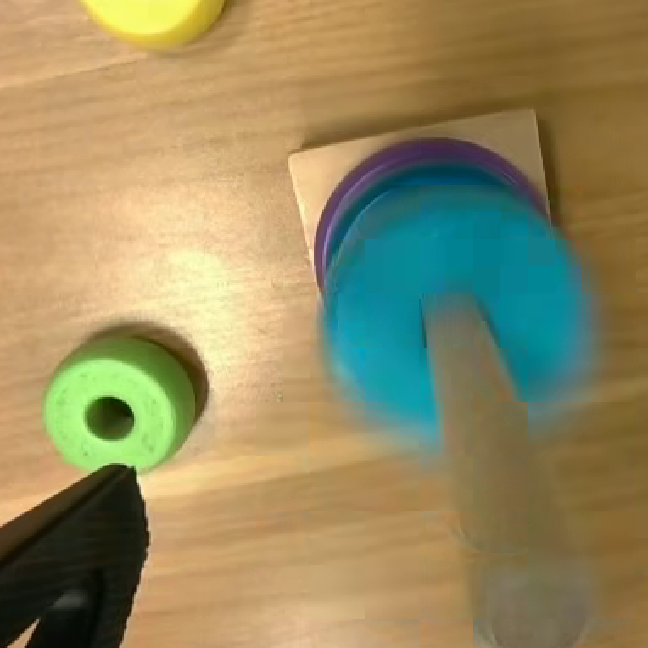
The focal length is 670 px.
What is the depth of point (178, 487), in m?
0.270
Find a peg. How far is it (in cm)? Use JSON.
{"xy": [519, 540], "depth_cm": 7.5}
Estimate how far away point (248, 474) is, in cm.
27.0
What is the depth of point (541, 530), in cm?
7.7
